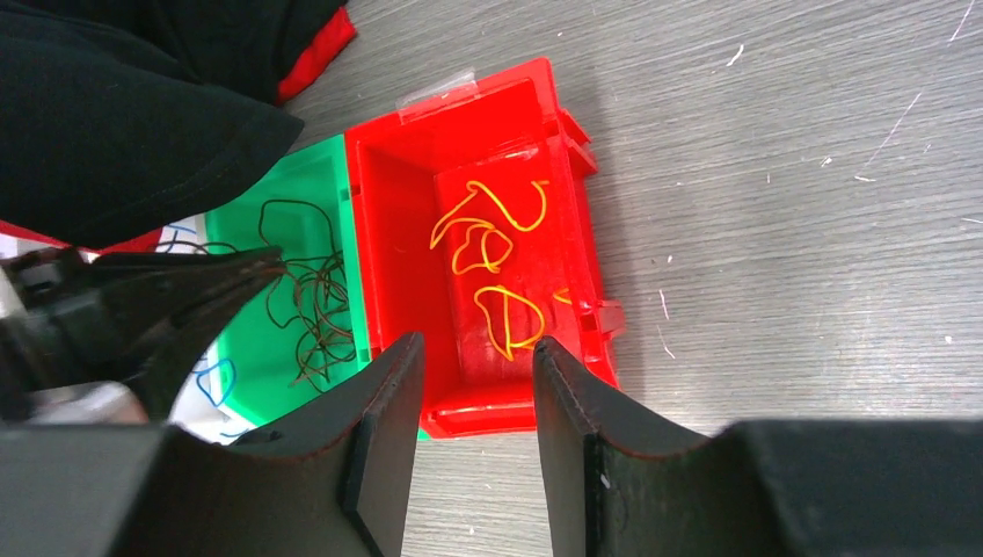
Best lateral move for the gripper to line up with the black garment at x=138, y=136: left.
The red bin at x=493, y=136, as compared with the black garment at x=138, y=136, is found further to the right in the image.
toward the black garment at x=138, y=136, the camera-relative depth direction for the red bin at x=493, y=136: closer
